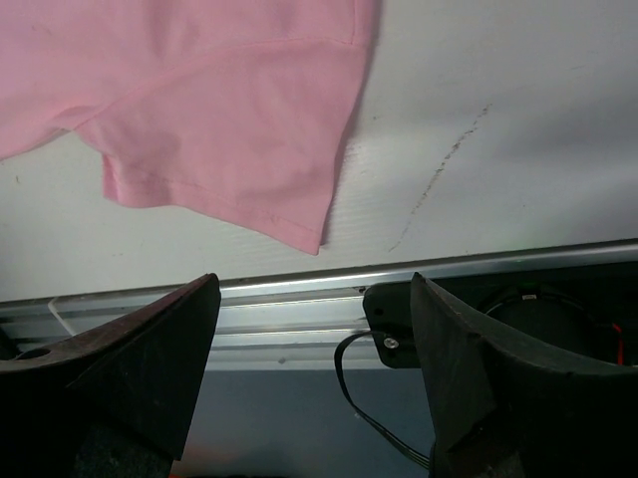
If I nudge the gripper to the left, will it move away from the pink t-shirt at pixel column 213, row 105?
=> nope
Direction check: does moving the small dark scratch at pixel column 471, row 131 to the pink t-shirt at pixel column 213, row 105 mean going left or right in the image?
=> left
If the gripper travels 240 millimetres the way it's pointing, do its fingertips pass the point level with the pink t-shirt at pixel column 213, row 105?
=> yep
